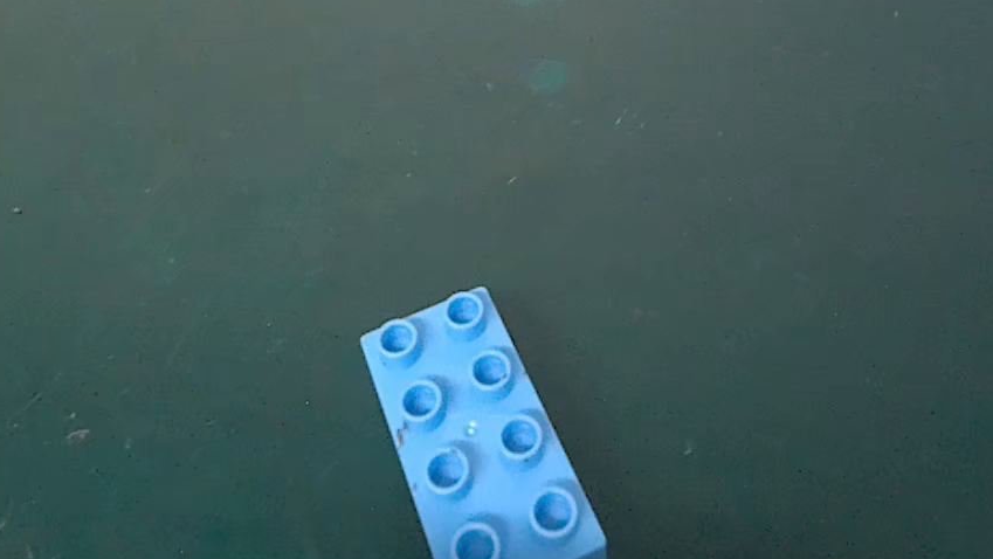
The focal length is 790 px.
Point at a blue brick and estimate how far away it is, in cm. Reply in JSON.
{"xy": [511, 530], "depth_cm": 15.5}
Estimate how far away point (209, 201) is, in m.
0.247
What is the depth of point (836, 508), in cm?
17.3
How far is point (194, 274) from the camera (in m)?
0.230
